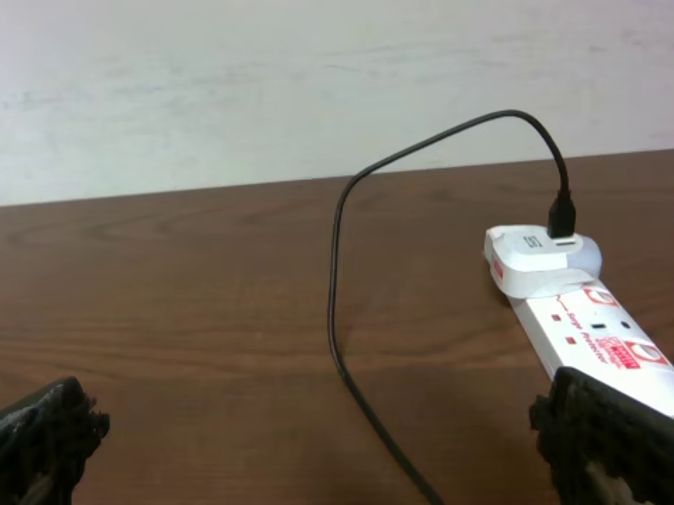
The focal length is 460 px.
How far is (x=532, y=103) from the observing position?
57.8 centimetres

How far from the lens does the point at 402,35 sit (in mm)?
533

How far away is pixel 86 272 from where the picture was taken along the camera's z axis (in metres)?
0.475

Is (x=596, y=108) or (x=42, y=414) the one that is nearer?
(x=42, y=414)

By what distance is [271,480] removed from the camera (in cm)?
26.2

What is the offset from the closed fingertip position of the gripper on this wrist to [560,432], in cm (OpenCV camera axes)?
(5.2, 0.2, 0.0)

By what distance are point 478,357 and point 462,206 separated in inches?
8.97

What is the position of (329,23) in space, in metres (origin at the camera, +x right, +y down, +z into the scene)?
(-0.009, -0.265, 0.523)

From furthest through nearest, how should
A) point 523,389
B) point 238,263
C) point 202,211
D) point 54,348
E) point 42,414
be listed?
point 202,211
point 238,263
point 54,348
point 523,389
point 42,414

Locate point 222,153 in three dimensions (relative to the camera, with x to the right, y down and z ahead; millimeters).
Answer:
(-154, -133, 602)

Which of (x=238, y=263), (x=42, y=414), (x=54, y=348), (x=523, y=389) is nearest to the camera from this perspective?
(x=42, y=414)

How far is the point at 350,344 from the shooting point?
0.350m

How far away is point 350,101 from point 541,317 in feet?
1.188

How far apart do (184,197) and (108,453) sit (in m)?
0.400

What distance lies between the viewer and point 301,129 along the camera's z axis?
58.9cm

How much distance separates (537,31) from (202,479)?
565 millimetres

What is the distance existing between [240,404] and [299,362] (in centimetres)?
5.3

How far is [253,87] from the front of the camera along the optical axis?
56.0cm

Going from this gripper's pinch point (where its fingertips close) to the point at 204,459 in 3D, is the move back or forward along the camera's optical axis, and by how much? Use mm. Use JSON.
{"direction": "forward", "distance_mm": 181}

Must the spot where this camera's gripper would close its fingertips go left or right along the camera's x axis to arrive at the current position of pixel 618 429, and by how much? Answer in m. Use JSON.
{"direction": "right", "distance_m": 0.053}

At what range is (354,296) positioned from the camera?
39.9 cm

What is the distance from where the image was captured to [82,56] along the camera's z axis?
1.751 feet

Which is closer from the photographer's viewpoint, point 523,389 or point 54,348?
point 523,389

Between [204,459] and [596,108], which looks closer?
[204,459]

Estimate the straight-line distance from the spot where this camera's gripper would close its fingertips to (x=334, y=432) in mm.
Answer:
206

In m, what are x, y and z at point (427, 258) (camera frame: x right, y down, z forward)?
(0.085, 0.006, 0.437)

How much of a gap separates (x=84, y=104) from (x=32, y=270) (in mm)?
224
